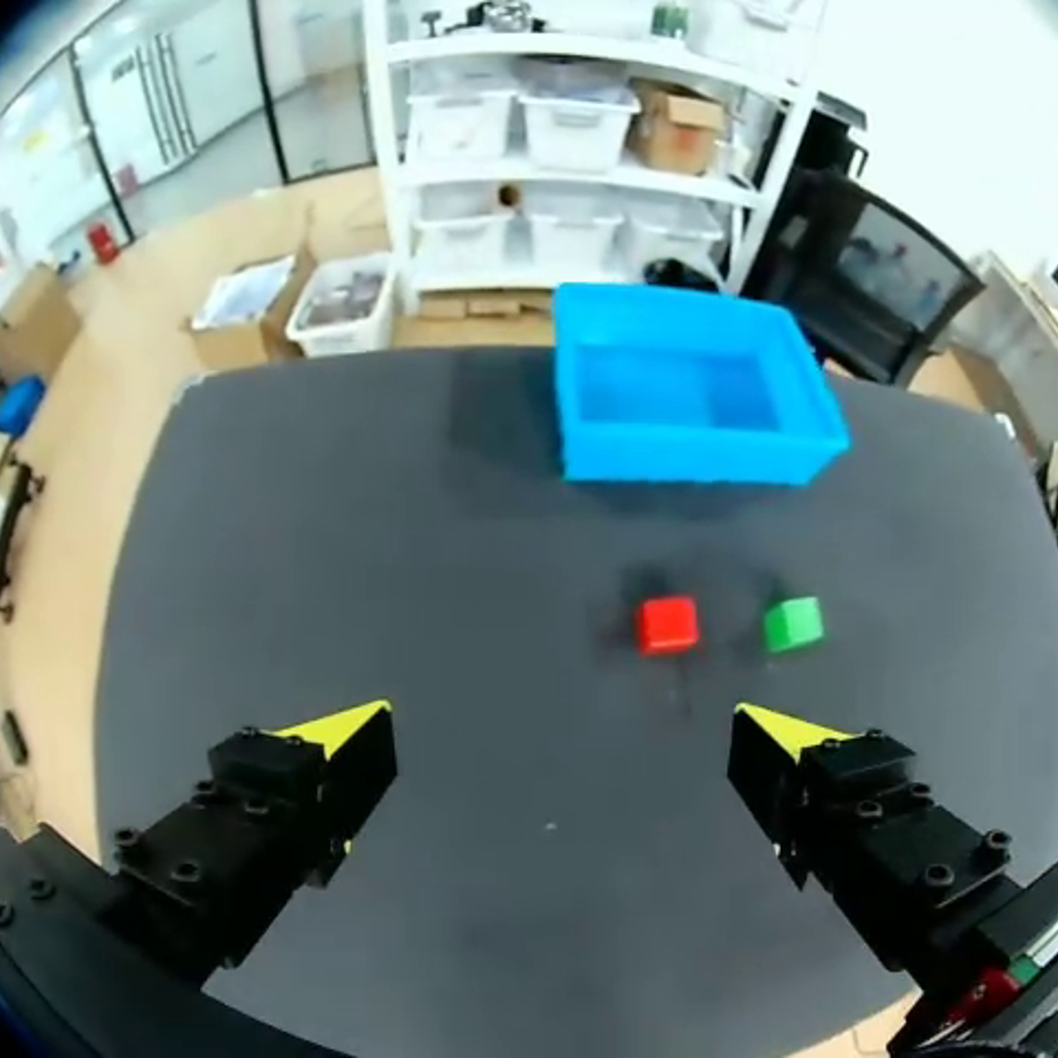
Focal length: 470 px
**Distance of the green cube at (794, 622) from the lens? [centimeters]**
29 centimeters.

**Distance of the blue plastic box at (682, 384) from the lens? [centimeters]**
41 centimeters.

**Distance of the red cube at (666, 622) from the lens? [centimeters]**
29 centimeters.

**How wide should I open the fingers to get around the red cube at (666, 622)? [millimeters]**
39 millimeters.

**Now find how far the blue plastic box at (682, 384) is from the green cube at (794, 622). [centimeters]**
24 centimeters.

